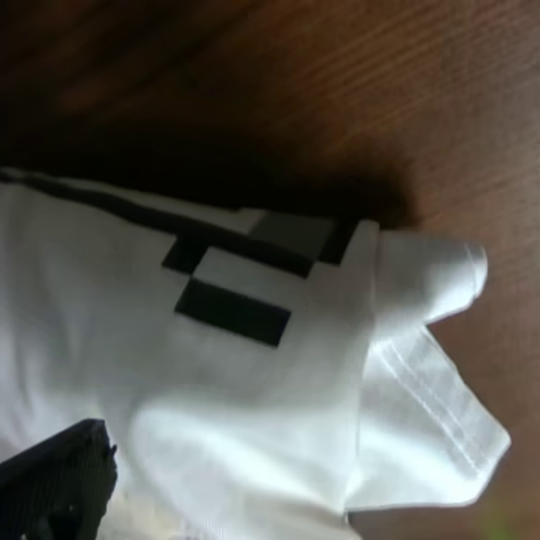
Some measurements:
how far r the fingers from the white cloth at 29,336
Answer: 3.5 in, roughly.
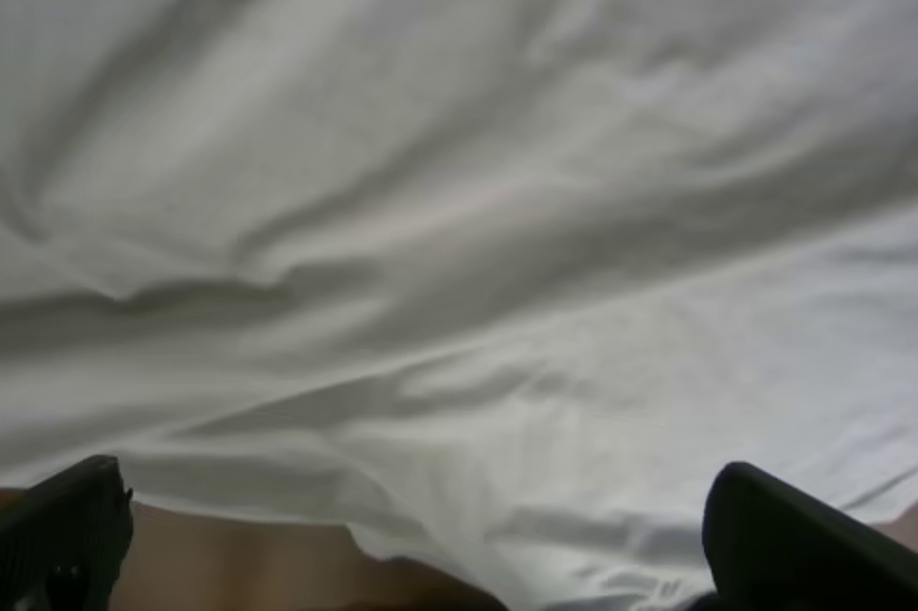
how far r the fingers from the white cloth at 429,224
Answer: 5.4 in, roughly.
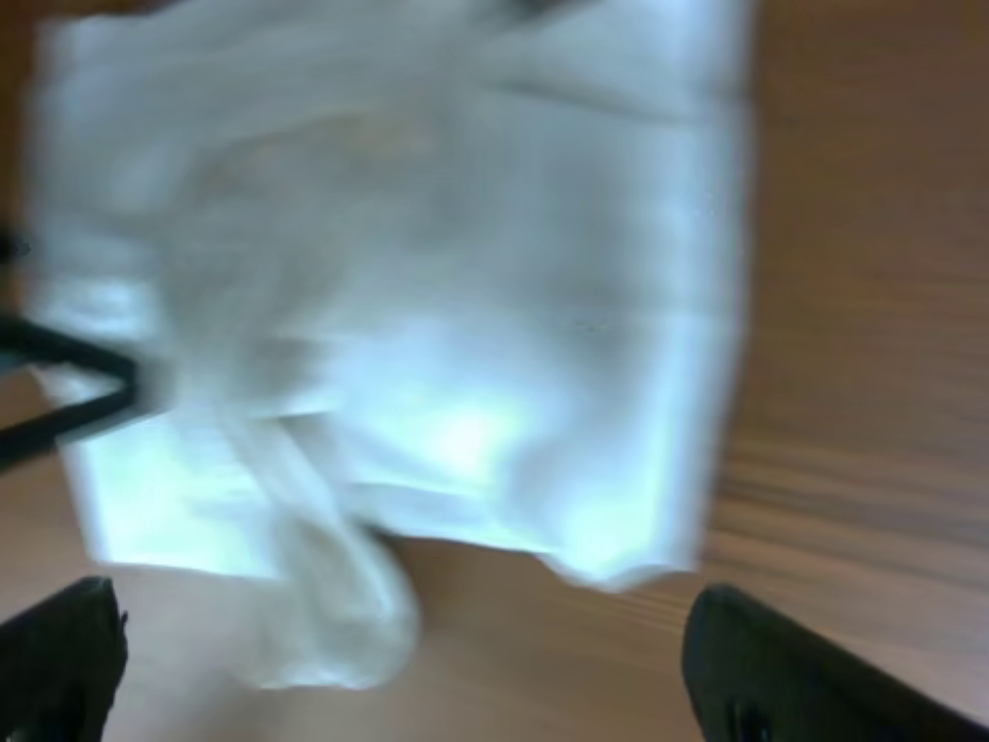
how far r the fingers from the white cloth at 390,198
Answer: 5.9 in, roughly.
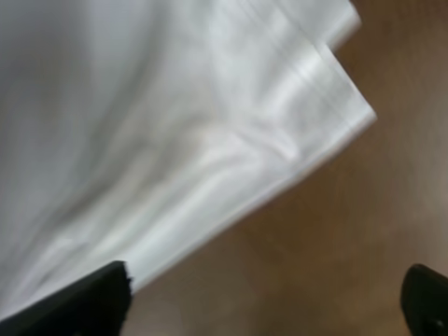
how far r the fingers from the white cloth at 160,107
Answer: 7.7 in, roughly.
